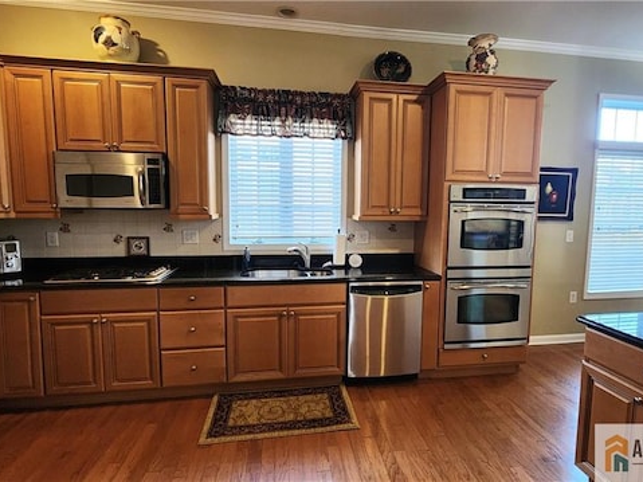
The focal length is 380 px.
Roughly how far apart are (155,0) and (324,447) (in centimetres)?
339

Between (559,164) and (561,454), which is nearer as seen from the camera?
(561,454)

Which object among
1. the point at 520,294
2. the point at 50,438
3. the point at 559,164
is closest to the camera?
the point at 50,438

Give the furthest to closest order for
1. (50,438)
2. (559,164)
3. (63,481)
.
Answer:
(559,164) → (50,438) → (63,481)

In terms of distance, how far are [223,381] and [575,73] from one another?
4.21 metres

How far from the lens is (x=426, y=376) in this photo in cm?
311

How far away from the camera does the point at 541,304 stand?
12.4 feet

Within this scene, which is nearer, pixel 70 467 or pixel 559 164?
pixel 70 467

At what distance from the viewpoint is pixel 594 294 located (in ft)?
12.6

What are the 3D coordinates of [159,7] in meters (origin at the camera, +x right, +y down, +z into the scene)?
(-1.26, -1.82, 3.02)

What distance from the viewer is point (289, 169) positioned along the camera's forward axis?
11.0 ft

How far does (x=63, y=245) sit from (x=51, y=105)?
3.52 feet

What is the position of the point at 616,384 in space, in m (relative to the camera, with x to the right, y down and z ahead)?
(1.25, 0.61, 1.56)

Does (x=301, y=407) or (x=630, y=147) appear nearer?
(x=301, y=407)

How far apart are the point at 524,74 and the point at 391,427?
131 inches

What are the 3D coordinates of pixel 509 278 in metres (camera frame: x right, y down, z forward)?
(1.52, 0.30, 3.01)

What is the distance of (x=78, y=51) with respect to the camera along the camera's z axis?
3.04 meters

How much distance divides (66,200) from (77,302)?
737 millimetres

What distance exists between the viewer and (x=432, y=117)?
10.2ft

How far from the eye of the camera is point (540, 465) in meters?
2.06

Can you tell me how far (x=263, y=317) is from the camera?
282cm

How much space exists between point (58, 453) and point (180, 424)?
25.5 inches

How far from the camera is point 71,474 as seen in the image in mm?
2061
